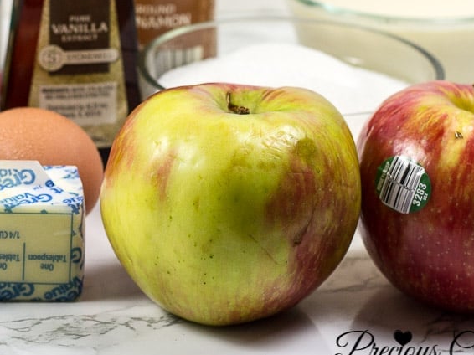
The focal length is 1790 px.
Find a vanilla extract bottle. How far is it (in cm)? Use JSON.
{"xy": [74, 4], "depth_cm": 64.9}
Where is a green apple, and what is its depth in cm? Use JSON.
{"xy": [230, 198], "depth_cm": 53.9}
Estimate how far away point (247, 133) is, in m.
0.541
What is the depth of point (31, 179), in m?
0.585
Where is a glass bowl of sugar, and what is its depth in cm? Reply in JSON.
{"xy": [289, 59], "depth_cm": 66.8}
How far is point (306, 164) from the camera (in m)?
0.541
